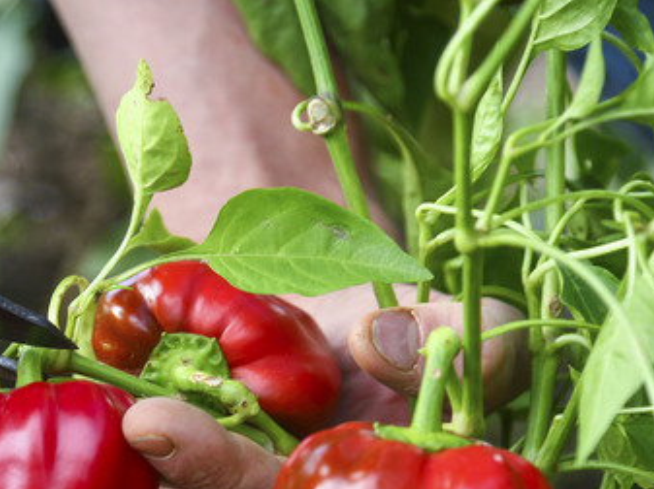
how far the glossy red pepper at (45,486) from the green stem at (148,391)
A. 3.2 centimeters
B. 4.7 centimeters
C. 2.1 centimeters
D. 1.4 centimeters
B
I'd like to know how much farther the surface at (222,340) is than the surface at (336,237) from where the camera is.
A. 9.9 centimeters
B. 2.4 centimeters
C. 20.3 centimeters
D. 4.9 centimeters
A
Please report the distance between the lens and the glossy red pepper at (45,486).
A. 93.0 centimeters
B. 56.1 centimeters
B
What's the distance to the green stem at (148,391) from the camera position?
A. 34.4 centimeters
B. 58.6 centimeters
B
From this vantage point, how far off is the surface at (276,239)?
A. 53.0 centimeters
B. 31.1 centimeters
A
